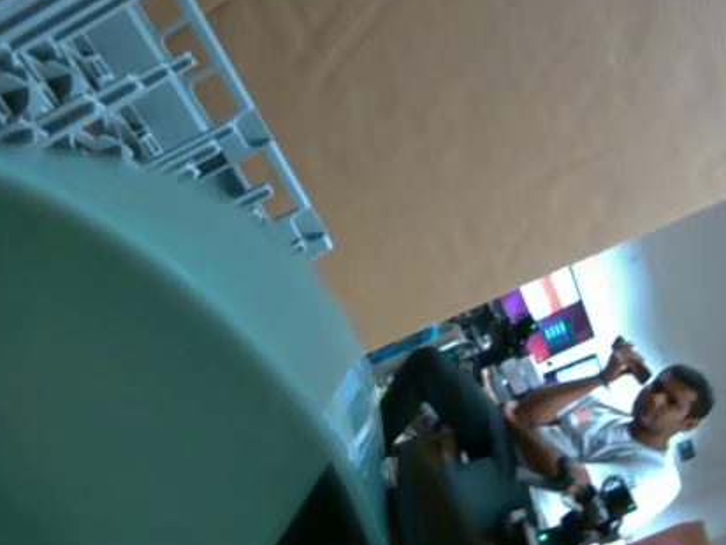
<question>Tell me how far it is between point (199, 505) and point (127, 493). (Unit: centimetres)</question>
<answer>1.7 cm.</answer>
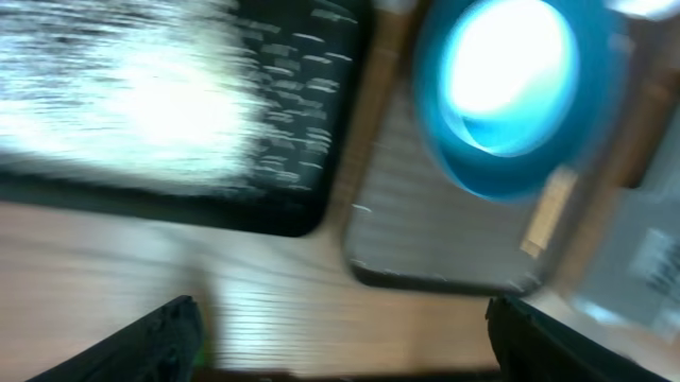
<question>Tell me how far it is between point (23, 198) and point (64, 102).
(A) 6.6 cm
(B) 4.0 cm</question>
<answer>(A)</answer>
